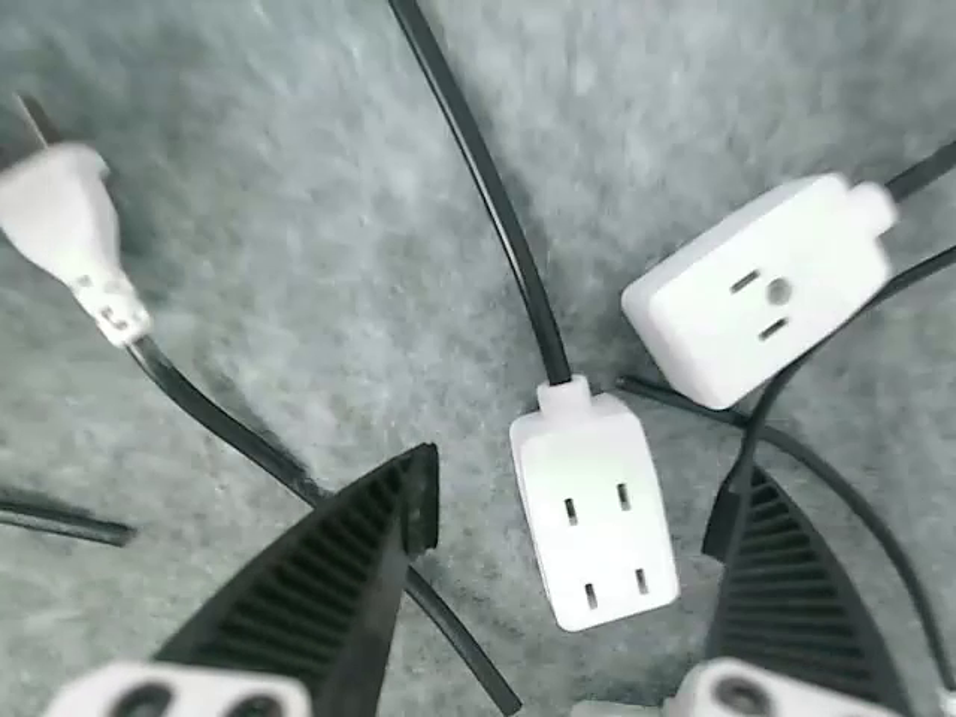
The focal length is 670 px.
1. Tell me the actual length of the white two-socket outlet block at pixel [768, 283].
Approximately 5.9 cm
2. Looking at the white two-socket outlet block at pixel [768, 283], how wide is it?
Approximately 3.2 cm
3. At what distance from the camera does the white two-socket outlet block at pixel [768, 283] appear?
Approximately 13.7 cm
